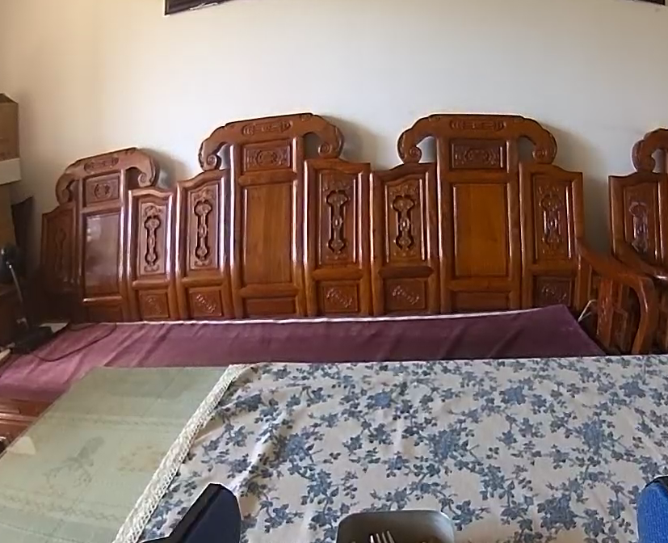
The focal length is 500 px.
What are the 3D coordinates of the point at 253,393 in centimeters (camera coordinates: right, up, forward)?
(-15.5, -22.1, 90.2)

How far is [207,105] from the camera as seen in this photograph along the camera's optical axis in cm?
171.6

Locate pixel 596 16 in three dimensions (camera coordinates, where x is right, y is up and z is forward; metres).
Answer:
(0.838, 0.931, 1.392)

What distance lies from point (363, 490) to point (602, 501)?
0.31 metres

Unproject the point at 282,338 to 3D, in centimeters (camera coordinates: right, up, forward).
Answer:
(-15.5, -19.3, 146.0)

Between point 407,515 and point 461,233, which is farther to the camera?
point 461,233

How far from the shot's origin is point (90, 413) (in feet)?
2.86

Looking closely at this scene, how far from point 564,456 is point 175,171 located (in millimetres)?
1630

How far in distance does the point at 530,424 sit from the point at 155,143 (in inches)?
64.68

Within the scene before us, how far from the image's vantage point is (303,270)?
1.66 meters

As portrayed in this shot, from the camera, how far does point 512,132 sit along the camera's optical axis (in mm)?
1507

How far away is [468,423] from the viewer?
0.73 metres

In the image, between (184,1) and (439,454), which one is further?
(184,1)

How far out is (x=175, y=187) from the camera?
1.76 meters

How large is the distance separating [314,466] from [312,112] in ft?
4.24

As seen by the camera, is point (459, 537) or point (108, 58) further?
point (108, 58)

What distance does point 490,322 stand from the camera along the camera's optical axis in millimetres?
1429

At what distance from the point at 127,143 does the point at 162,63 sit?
1.085ft

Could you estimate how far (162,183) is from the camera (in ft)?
5.92

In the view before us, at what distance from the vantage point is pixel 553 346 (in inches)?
48.16

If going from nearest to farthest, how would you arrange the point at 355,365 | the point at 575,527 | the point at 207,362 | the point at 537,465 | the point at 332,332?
1. the point at 575,527
2. the point at 537,465
3. the point at 355,365
4. the point at 207,362
5. the point at 332,332

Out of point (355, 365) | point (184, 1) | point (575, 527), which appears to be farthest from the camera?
point (184, 1)

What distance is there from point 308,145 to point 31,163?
4.291 ft
